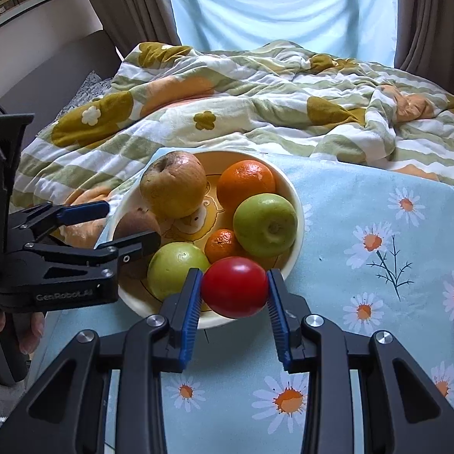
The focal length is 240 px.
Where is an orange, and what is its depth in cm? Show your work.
Location: (245, 178)
Edge pixels: (216, 195), (270, 171)
Apparent size = sqrt((270 - 216)**2 + (195 - 171)**2) = 59 px
Actual size ~ 5.7 cm
Depth = focal length * actual size / apparent size = 240 * 5.7 / 59 = 23.2 cm
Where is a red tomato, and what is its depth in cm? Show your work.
Location: (235, 284)
Edge pixels: (234, 256), (234, 318)
Apparent size = 318 - 256 = 62 px
Actual size ~ 2.9 cm
Depth = focal length * actual size / apparent size = 240 * 2.9 / 62 = 11.2 cm
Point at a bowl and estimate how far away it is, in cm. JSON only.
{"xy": [194, 229], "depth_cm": 24.9}
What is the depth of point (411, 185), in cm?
23.7
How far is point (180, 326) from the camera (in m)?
0.074
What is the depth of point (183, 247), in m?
0.180
